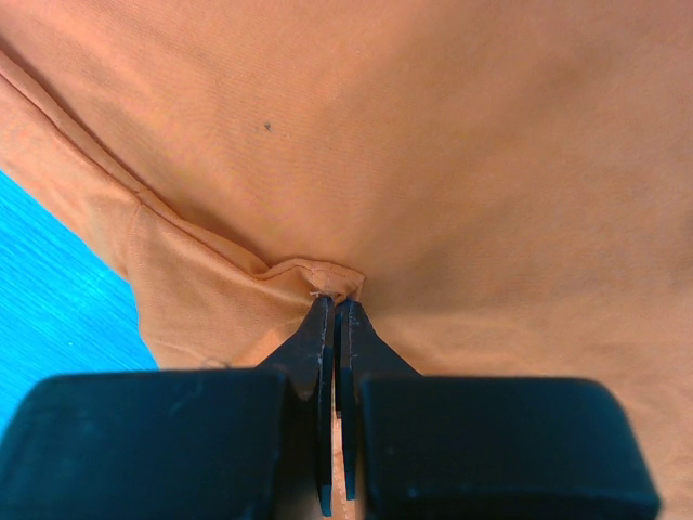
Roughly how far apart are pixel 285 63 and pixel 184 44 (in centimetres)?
2.8

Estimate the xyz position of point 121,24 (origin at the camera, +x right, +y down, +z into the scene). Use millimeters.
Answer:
(-62, -64, 114)

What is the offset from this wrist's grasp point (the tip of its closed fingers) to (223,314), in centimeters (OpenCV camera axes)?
(-4.3, 0.2, 0.5)

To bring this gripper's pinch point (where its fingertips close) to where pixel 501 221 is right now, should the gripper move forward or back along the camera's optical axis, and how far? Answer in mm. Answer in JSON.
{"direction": "back", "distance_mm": 19}

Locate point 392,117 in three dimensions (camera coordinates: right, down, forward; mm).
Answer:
(12, -40, 119)

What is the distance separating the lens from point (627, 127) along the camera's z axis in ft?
0.373

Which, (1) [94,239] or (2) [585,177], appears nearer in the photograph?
(2) [585,177]

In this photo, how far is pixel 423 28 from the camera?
10.7 centimetres

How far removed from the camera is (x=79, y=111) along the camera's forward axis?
12.8 cm

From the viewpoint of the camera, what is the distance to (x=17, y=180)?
14.0 centimetres

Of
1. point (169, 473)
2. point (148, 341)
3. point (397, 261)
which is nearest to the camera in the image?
point (169, 473)

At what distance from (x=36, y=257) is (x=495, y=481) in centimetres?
18.2

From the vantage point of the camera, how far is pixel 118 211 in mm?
140

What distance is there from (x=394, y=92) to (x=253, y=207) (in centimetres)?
5.6

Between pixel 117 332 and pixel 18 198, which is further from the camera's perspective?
pixel 117 332

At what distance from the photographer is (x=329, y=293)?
5.72 inches

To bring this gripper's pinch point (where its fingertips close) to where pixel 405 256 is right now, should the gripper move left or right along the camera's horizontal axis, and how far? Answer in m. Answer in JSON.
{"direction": "right", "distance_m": 0.022}

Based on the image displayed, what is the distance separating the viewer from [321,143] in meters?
0.125

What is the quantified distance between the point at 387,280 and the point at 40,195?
0.398 ft

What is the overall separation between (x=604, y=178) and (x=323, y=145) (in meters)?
0.082

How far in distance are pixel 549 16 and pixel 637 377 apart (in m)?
0.125

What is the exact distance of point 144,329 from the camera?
163mm

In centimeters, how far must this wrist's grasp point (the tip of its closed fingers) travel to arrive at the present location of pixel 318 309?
2.0

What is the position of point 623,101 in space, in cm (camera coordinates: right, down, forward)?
(7.3, -4.2, 11.1)

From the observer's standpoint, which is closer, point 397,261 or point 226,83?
point 226,83

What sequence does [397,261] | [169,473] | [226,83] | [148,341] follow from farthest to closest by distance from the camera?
[148,341] > [397,261] > [226,83] > [169,473]

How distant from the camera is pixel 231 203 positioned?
0.452 feet
